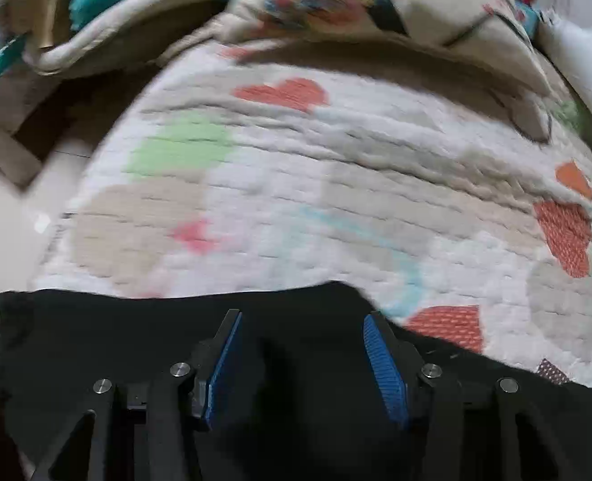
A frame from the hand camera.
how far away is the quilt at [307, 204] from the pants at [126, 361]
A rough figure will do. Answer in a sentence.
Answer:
The distance is about 161 millimetres.
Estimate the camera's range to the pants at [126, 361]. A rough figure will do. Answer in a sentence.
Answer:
It's roughly 127 millimetres from the lens.
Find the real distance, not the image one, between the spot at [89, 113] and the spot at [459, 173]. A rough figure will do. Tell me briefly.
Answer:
Roughly 1249 millimetres in a straight line.
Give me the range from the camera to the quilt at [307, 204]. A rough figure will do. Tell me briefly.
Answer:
Depth: 200 millimetres.
